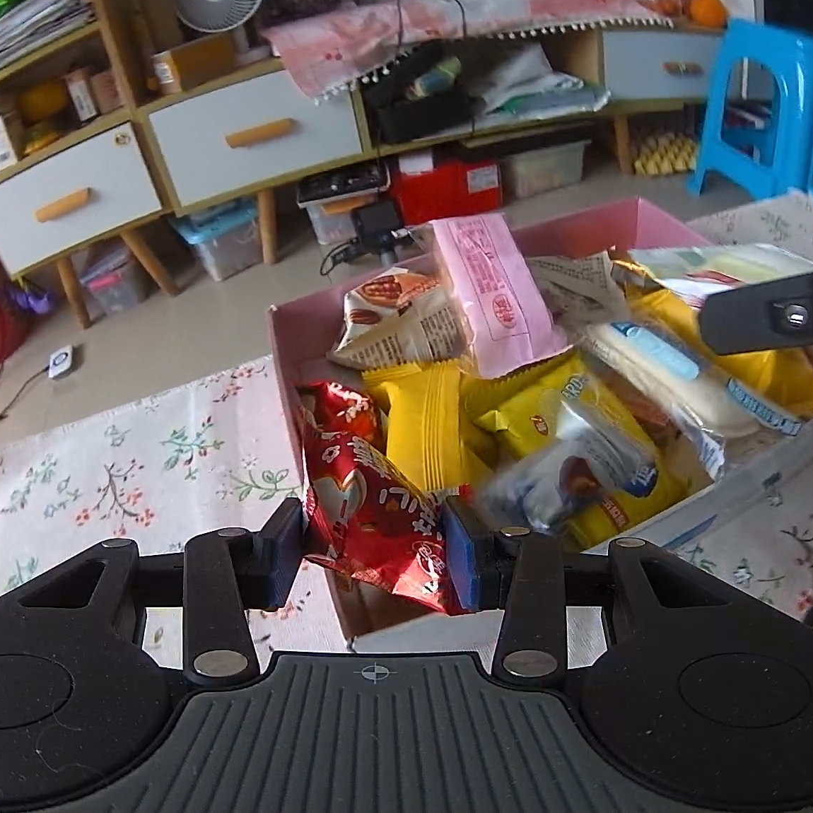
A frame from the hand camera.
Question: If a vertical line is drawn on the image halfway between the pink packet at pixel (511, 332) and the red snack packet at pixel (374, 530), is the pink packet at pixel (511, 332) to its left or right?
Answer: right

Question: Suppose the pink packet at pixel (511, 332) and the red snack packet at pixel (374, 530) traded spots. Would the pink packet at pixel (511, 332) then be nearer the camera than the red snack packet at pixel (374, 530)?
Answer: yes

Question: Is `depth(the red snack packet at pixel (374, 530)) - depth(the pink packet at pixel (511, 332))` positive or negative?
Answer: negative

